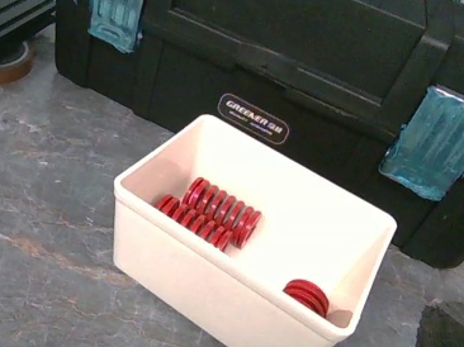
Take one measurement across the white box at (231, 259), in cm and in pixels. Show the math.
Physical size ≈ 12.1 cm
Endpoints: (196, 323), (289, 159)
Apparent size = √((289 − 196)² + (323 − 159)²) = 189 px
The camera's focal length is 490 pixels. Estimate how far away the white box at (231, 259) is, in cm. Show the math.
Depth = focal length × physical size ÷ apparent size = 490 × 12.1 ÷ 189 = 31.4 cm
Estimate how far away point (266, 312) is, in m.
0.25
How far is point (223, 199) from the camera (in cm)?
35.0
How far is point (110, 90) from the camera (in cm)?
45.2
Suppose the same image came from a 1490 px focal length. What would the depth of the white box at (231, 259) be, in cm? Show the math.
Depth = focal length × physical size ÷ apparent size = 1490 × 12.1 ÷ 189 = 95.4 cm
